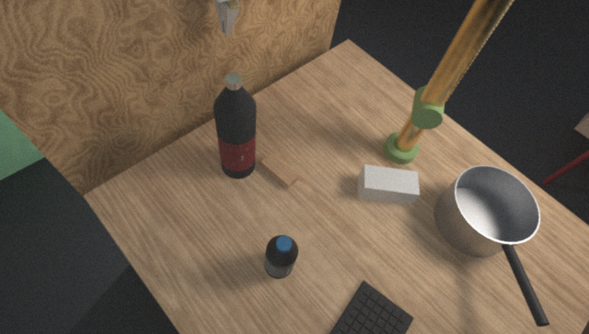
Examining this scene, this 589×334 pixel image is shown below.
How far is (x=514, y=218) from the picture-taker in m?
0.888

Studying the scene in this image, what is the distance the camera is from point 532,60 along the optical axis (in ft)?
7.872

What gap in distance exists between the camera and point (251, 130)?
75.5 cm

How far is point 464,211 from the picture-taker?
923mm

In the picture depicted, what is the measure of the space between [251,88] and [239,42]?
20.9 centimetres

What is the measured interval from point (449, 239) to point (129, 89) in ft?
2.766

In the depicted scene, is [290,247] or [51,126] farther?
[51,126]

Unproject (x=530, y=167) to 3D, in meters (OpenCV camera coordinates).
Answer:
(1.285, 0.001, 1.933)

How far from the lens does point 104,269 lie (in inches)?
55.84

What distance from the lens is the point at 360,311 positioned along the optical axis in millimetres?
755

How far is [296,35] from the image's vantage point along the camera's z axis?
1.137 metres

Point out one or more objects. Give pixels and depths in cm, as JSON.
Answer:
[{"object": "pot", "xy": [494, 217], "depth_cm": 92.4}, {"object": "box", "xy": [388, 185], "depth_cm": 87.1}, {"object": "bottle", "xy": [235, 128], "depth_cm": 72.0}]

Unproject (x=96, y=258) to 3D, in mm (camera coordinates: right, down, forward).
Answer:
(-820, 377, 1437)

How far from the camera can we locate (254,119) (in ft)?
2.438

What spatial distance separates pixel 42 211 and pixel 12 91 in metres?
1.103

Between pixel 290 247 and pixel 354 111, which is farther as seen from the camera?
pixel 354 111

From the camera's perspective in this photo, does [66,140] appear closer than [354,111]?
Yes

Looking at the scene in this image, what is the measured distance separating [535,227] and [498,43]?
6.913 ft
